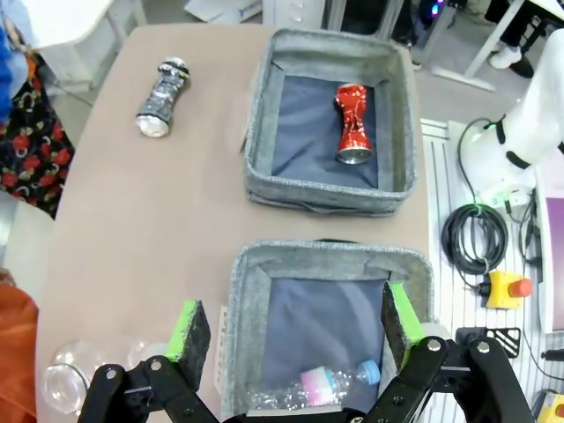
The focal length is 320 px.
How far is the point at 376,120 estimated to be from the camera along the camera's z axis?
500 mm

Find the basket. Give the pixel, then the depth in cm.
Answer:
(325, 193), 38.5 cm

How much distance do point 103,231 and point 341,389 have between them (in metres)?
0.40

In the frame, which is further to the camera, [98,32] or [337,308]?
[98,32]

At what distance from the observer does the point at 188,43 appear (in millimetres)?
550

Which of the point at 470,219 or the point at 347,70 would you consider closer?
the point at 347,70

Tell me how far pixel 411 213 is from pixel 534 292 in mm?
436

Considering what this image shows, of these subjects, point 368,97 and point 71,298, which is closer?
point 71,298

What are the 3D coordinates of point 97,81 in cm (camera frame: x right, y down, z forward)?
(-109.2, -79.8, 155.4)

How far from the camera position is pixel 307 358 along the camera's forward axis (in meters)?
0.39

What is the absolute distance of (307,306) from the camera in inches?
16.25

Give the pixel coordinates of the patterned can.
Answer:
(161, 86)

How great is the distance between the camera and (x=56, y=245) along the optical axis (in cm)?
42.5

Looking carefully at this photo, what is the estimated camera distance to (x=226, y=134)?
0.49 m

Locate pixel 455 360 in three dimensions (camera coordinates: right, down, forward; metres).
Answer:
(0.057, 0.047, 0.087)

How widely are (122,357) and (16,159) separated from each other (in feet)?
2.19

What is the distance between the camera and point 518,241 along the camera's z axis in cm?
59.2

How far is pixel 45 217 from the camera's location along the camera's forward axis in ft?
4.16

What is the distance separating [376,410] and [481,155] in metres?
0.65

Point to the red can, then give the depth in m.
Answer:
[352, 123], 0.441 m
